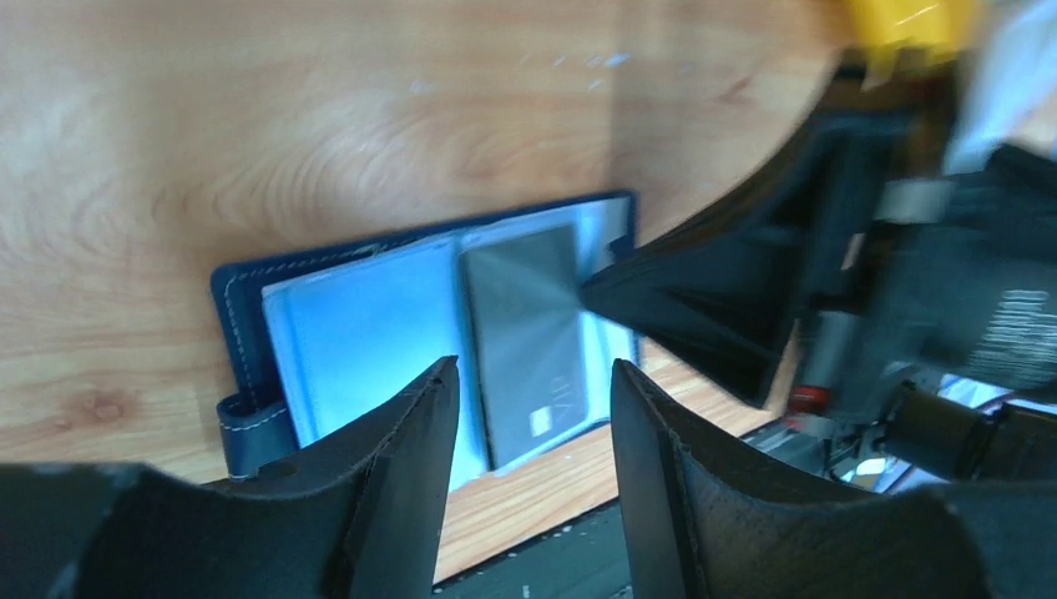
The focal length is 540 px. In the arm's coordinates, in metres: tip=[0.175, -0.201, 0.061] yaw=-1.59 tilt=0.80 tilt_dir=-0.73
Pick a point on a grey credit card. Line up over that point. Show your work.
Grey credit card: at (519, 271)
Where the gripper would land: (459, 320)
Error right in the image ~ 0.024 m
Error up in the image ~ 0.013 m
Image right, in the arm's axes = (cos(yaw), sin(yaw)) = (cos(-1.59), sin(-1.59)) = (-0.019, -1.000)
Image up, in the arm's axes = (-sin(yaw), cos(yaw)) = (1.000, -0.019)
Move = error right * image right + error up * image up = 0.024 * (-0.019, -1.000) + 0.013 * (1.000, -0.019) = (0.013, -0.024) m
New position = tip + move = (0.175, -0.201) + (0.013, -0.024) = (0.188, -0.225) m
Distance to move = sqrt(0.013**2 + (-0.024)**2) = 0.027 m
Lined up already (within 0.02 m)? 0.027 >= 0.02, so no
